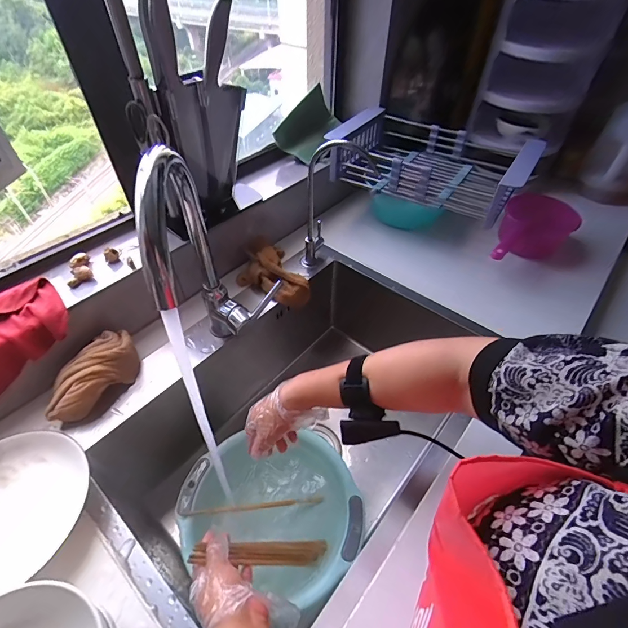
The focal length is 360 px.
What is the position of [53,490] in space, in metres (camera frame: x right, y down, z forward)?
(-0.316, 0.214, 0.439)

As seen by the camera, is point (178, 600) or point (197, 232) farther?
point (197, 232)

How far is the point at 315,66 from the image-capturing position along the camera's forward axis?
884 mm

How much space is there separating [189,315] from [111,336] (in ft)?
0.414

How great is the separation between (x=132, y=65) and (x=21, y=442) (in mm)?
505

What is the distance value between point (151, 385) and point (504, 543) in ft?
1.627

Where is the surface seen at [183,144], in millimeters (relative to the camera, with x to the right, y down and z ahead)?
(-202, -263, 562)

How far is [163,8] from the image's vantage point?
448 millimetres

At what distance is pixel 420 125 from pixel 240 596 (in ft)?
2.977

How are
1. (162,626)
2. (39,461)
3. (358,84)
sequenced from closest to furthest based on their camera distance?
1. (162,626)
2. (39,461)
3. (358,84)

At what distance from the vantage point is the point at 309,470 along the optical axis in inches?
25.64

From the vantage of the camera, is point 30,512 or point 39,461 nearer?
point 30,512

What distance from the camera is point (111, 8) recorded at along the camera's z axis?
17.06 inches

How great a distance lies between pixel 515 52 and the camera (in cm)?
74.0

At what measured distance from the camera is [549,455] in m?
0.295

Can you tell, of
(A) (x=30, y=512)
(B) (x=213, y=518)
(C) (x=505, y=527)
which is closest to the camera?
(C) (x=505, y=527)

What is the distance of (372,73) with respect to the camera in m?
0.934

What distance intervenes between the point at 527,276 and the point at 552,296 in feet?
0.274

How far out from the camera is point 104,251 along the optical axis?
1.891 ft

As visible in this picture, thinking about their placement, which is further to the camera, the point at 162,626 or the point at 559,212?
the point at 559,212

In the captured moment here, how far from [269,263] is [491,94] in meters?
0.672

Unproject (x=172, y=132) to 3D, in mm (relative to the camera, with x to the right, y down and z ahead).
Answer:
(-212, -272, 542)

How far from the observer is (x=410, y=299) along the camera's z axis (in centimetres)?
68.5
